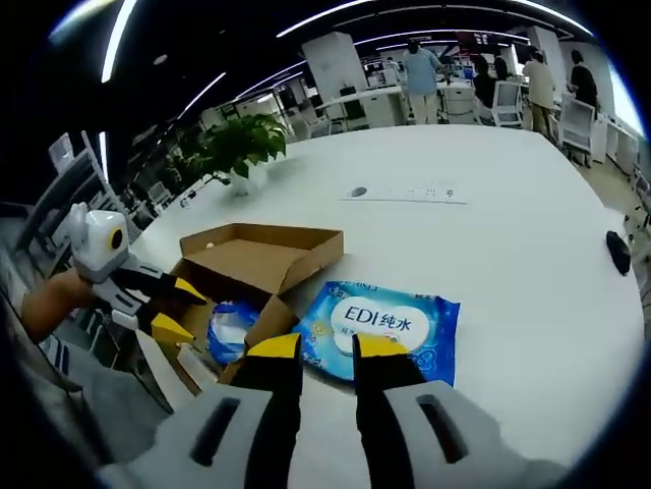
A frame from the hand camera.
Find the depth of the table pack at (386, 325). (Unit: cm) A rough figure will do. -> The depth is 21 cm.
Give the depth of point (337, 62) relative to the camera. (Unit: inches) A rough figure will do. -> Estimated at 160 in.
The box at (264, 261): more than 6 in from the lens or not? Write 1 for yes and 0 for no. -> 1
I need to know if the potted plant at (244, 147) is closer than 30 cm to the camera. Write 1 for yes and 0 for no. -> 0
